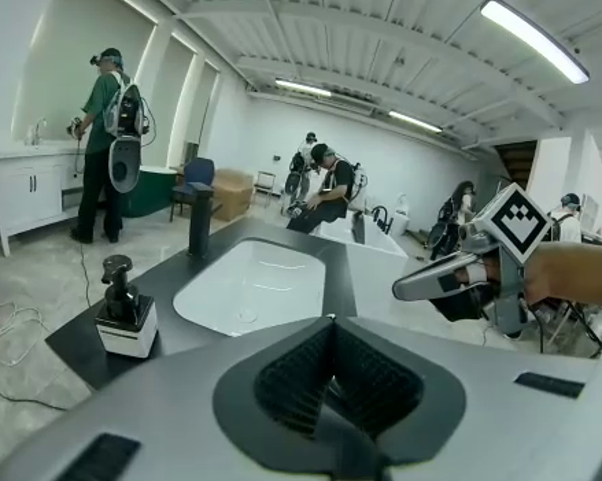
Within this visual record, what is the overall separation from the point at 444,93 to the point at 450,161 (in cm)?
185.3

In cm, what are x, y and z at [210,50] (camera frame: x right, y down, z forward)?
(-188.2, -347.8, 289.0)

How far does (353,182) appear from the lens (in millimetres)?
1866

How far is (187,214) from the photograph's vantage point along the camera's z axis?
288.7 centimetres

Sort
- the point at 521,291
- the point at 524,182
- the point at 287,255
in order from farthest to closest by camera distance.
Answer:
the point at 524,182, the point at 287,255, the point at 521,291

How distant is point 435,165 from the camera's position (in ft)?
12.966

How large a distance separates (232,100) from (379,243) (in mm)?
4656

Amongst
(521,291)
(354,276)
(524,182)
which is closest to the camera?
(521,291)

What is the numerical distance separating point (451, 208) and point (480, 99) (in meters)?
1.971

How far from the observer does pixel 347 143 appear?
4.278 metres

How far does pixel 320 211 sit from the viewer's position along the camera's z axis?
6.561 feet

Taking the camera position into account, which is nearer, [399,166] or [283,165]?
[399,166]

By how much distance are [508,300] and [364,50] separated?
3536 millimetres

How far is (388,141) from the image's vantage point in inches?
159.82

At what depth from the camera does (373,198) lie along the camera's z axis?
4514 millimetres

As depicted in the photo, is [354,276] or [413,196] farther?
[413,196]

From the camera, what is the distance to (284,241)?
0.814 meters

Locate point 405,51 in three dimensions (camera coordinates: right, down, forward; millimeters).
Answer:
(1308, -2539, 1865)

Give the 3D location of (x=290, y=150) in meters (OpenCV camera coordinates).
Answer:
(-0.305, -2.127, 4.636)

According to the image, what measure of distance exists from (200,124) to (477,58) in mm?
4971

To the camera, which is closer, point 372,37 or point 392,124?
point 372,37

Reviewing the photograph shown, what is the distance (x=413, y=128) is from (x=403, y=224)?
2313mm

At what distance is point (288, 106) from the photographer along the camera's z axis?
429.7cm
